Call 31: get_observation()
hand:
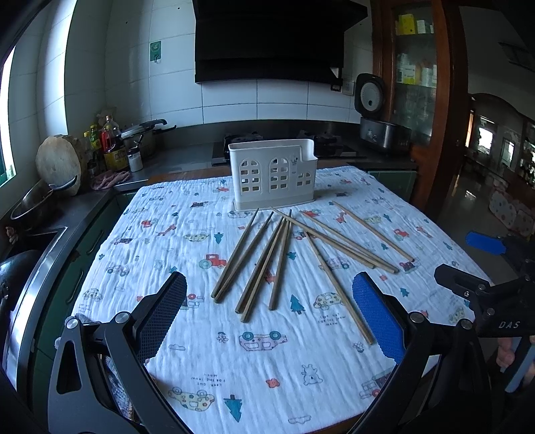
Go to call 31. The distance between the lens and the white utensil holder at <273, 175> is 0.432m.
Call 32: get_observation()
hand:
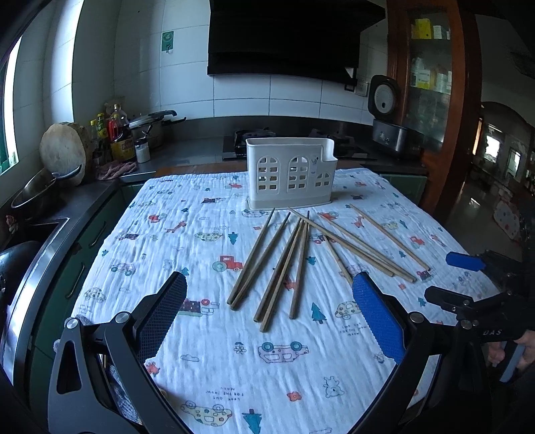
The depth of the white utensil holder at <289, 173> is 0.407m.
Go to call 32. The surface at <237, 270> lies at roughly 0.296m from the camera.
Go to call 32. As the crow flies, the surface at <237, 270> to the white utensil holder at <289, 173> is 0.217m.
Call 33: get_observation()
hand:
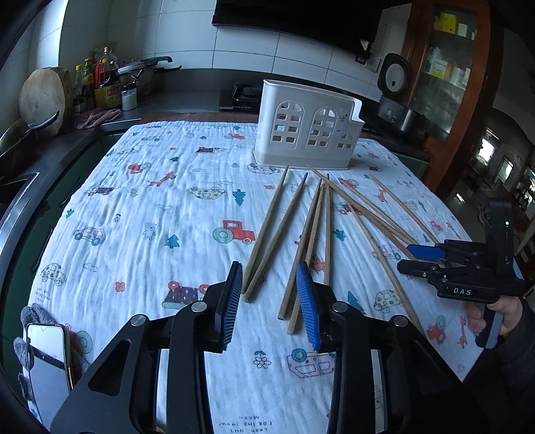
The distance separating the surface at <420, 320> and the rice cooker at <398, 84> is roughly 1.358m.
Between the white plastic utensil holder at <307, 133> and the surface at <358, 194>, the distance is 0.131m.
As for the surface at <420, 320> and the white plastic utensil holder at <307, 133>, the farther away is the white plastic utensil holder at <307, 133>.
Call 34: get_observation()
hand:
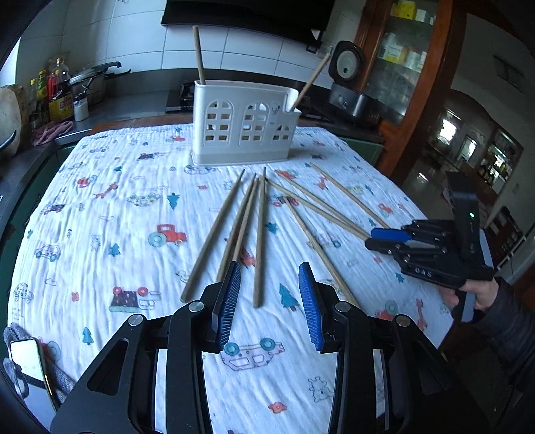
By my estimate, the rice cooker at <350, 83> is 1.068m from the camera.
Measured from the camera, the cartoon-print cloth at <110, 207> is 0.224m away.
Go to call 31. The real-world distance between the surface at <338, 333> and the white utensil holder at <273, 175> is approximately 0.326m.
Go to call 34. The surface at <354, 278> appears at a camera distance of 0.231m.
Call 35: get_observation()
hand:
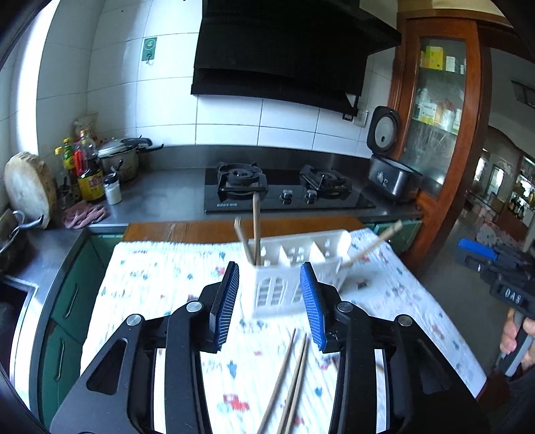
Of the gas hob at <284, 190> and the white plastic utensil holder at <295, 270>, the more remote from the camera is the gas hob.
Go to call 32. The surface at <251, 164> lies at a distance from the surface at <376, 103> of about 1.118m.
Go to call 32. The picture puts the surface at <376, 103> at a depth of 1.022m.
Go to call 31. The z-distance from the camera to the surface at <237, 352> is 0.196m.
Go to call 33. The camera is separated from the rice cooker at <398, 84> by 0.906m.
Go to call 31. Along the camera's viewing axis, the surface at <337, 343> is 0.204m out.
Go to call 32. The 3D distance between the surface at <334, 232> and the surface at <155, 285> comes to 0.325m.
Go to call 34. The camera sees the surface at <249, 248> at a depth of 0.233m.
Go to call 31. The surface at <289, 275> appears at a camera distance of 0.303m.
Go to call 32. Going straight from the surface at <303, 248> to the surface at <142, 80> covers 1.284m.
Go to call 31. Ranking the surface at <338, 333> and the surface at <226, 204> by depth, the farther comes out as the surface at <226, 204>.
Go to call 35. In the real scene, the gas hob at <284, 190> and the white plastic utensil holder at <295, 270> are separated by 0.551m, point to point.
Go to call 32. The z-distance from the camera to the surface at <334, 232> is 0.381m.
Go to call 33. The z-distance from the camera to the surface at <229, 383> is 0.114m.
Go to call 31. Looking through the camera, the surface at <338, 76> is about 1.049m away.
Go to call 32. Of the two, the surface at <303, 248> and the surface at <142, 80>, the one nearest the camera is the surface at <303, 248>.
